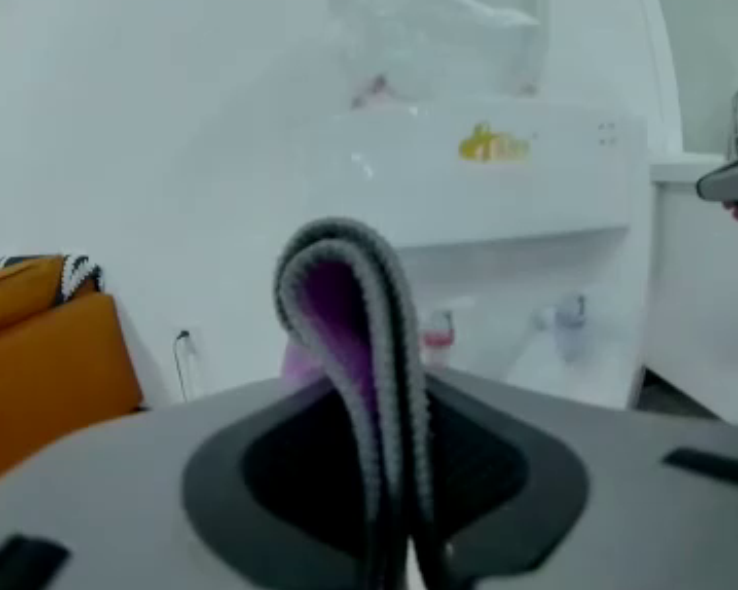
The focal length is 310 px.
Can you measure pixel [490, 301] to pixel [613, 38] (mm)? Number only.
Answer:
940
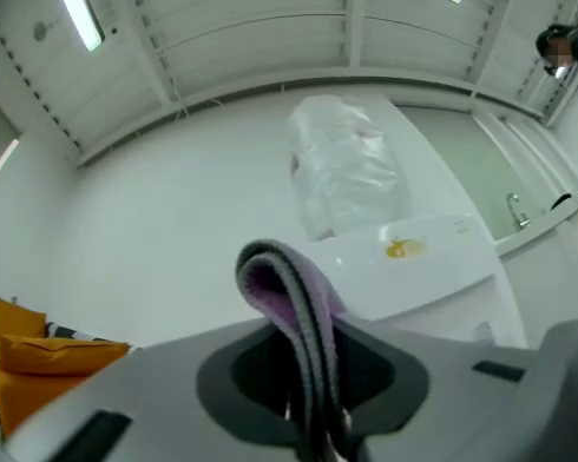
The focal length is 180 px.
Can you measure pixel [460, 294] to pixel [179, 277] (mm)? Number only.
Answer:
1017
